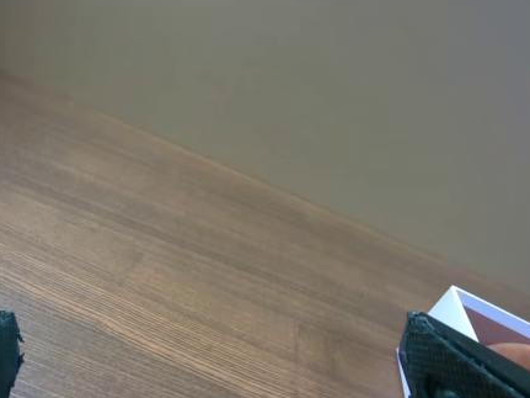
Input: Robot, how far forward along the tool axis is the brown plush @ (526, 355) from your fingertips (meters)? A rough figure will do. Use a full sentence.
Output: Along the tool axis, the brown plush @ (526, 355) sits beyond the tool tip by 0.16 m.
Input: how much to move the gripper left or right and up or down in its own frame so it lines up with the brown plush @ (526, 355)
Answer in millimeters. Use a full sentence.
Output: To line the gripper up with the brown plush @ (526, 355) in its own frame, it should move 262 mm right and 196 mm down.
